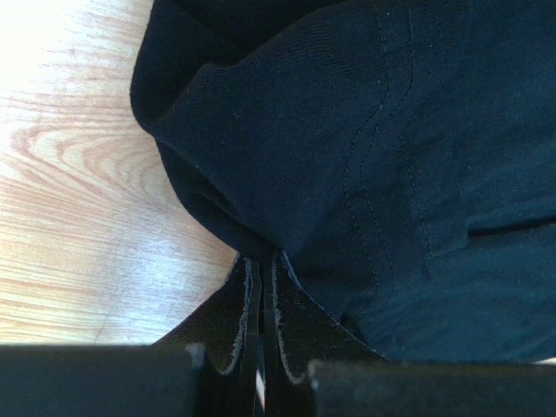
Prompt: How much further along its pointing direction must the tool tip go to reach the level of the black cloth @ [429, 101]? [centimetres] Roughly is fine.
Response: 4 centimetres

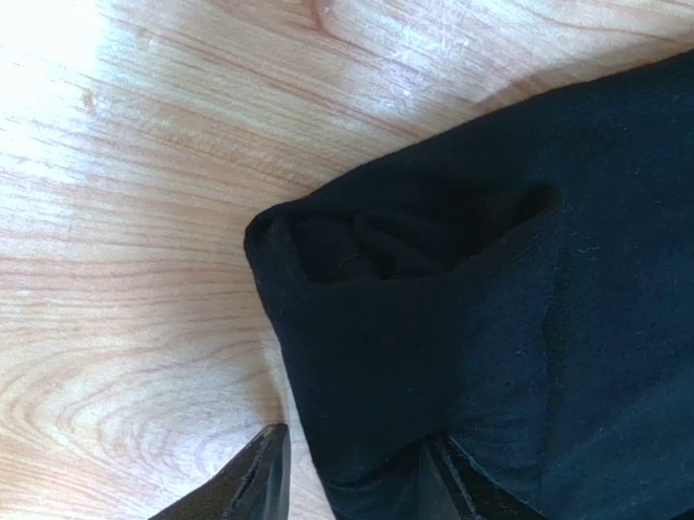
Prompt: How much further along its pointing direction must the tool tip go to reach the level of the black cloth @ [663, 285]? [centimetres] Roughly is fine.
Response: 2 centimetres

